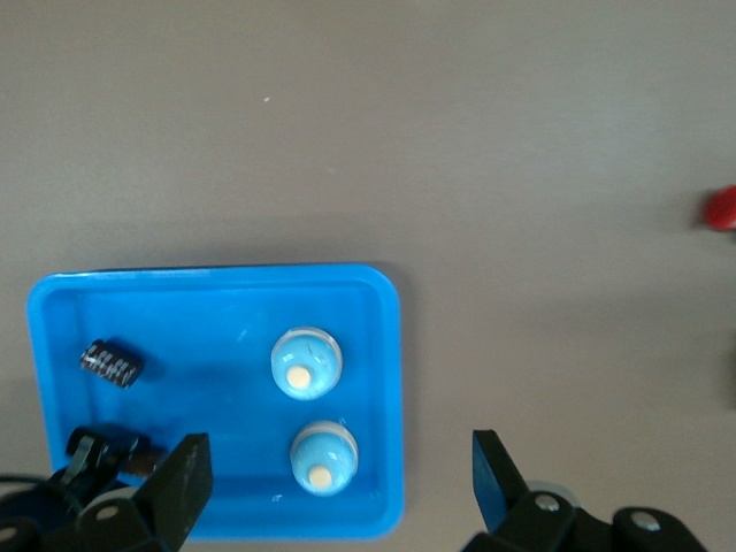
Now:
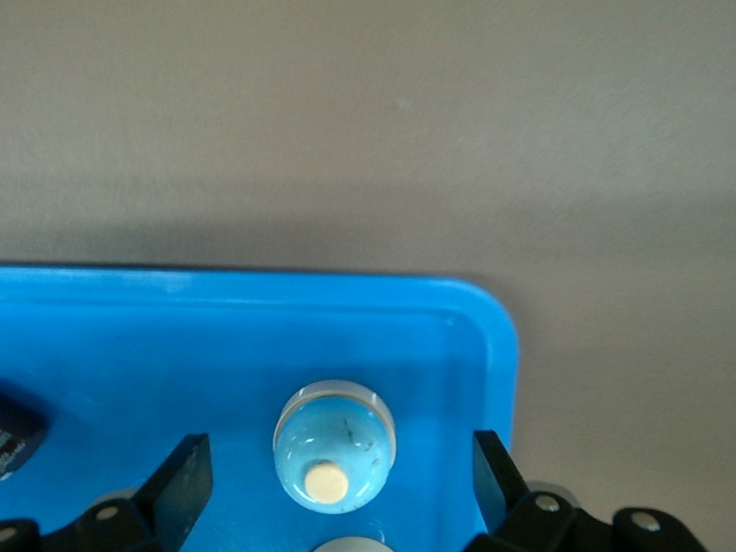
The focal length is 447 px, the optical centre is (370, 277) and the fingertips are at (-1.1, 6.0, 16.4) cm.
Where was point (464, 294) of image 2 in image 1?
[368, 273]
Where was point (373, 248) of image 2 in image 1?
[321, 250]
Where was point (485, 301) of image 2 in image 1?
[379, 276]
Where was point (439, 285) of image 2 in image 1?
[355, 268]
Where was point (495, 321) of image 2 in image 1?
[384, 287]
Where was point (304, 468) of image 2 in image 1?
[286, 368]
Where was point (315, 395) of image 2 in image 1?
[294, 334]
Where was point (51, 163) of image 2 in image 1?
[142, 214]
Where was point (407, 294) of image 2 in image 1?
[336, 274]
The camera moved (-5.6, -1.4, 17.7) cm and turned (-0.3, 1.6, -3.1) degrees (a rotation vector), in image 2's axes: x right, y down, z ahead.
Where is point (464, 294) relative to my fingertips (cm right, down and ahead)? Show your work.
Match in image 1: (368, 273)
Lens distortion: small
Corrected for the turn = (368, 273) rotated by (0.3, -1.6, 3.1) degrees = (356, 270)
Parallax in x = 356 - 464 = -108 px
Pixels from centre = 356 - 370 = -14 px
Depth = (focal length · move right - pixels from centre · move ahead) / parallax = (447 · (-5.6) - (-14) · 17.7) / (-108) = (-2503.2 - (-247.8)) / (-108) = -2255.4 / (-108) = 20.9 cm
Right of the camera = (x - centre x) · depth / focal length = (464 - 370) · 20.9 / 447 = 4.4 cm
Down from the camera = (y - centre y) · depth / focal length = (294 - 277) · 20.9 / 447 = 0.8 cm
From the fingertips = (right, down, depth) - fingertips = (4.4, 0.8, 20.9) - (-1.1, 6.0, 16.4) = (5.5, -5.2, 4.5) cm
Between the fingers? no
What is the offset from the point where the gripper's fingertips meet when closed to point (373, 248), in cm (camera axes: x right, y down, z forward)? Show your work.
Match in image 1: (321, 250)
Lens distortion: small
Corrected for the turn = (321, 250) rotated by (0.3, -1.6, 3.1) degrees = (310, 245)
Parallax in x = 310 - 373 = -63 px
Pixels from centre = 310 - 370 = -60 px
Depth = (focal length · move right - pixels from centre · move ahead) / parallax = (447 · (-5.6) - (-60) · 17.7) / (-63) = (-2503.2 - (-1062)) / (-63) = -1441.2 / (-63) = 22.9 cm
Right of the camera = (x - centre x) · depth / focal length = (373 - 370) · 22.9 / 447 = 0.2 cm
Down from the camera = (y - centre y) · depth / focal length = (248 - 277) · 22.9 / 447 = -1.5 cm
From the fingertips = (right, down, depth) - fingertips = (0.2, -1.5, 22.9) - (-1.1, 6.0, 16.4) = (1.3, -7.5, 6.5) cm
Between the fingers? no
